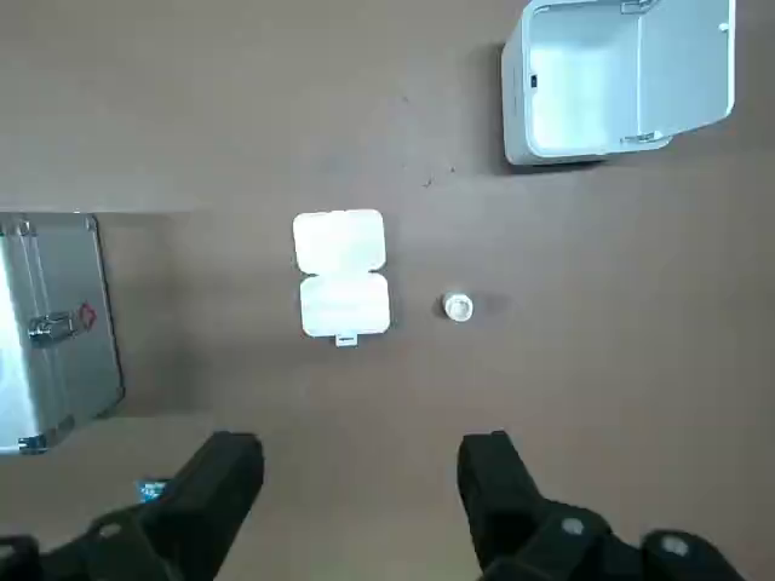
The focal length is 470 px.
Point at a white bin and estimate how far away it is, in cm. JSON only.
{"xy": [607, 78], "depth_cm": 55.1}
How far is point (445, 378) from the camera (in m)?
0.624
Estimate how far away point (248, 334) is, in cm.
61.4
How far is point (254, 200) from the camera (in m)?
0.586
